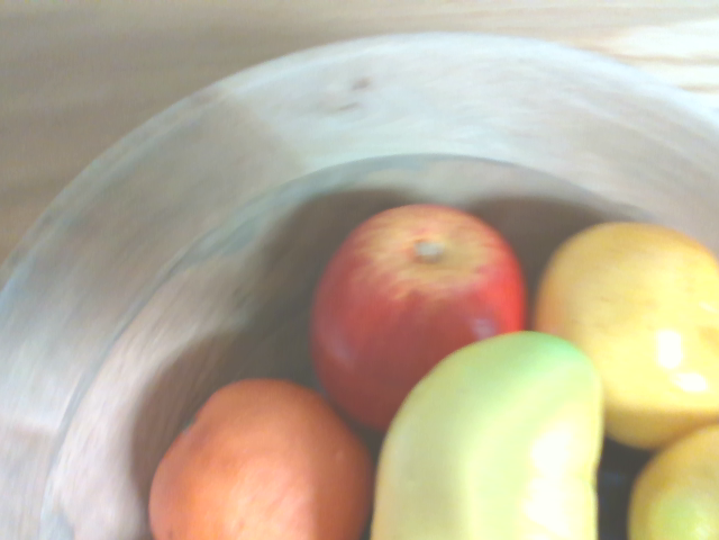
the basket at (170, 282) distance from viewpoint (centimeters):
25
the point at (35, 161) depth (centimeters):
34
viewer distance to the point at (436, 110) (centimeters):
24
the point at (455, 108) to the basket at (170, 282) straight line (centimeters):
12
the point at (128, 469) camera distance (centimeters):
25
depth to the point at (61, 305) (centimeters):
23
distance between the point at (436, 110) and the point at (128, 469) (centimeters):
17
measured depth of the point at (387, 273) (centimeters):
22
